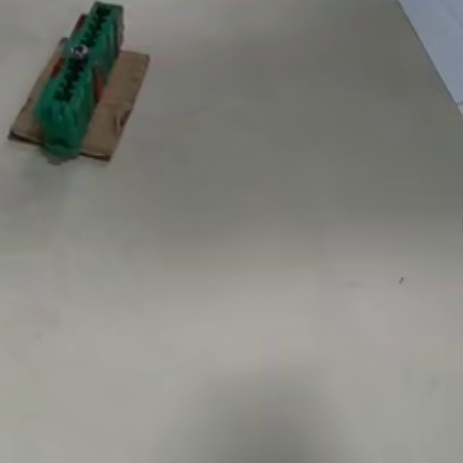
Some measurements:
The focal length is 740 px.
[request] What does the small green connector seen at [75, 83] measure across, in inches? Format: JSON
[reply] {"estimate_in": 0.5}
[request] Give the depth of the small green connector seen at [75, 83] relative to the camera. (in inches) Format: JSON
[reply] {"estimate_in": 7.2}
